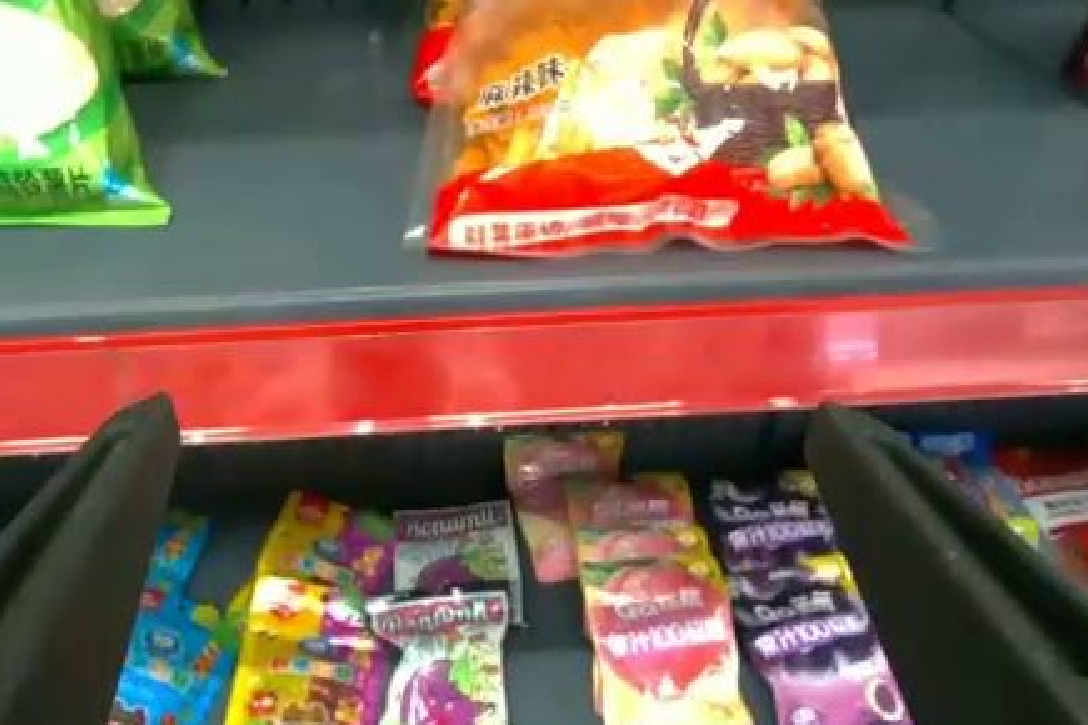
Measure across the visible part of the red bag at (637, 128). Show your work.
Physical size ≈ 15.6 cm
Opposite edges: (428, 128), (854, 128)
Size in the image = 854 - 428 = 426 px
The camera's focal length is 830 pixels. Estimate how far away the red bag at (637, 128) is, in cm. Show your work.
Distance = focal length · physical size / size in the image = 830 · 15.6 / 426 = 30.4 cm
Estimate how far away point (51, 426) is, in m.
0.287
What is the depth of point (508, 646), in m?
0.657
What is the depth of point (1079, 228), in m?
0.320
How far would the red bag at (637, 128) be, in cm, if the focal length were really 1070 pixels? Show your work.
Distance = focal length · physical size / size in the image = 1070 · 15.6 / 426 = 39.2 cm
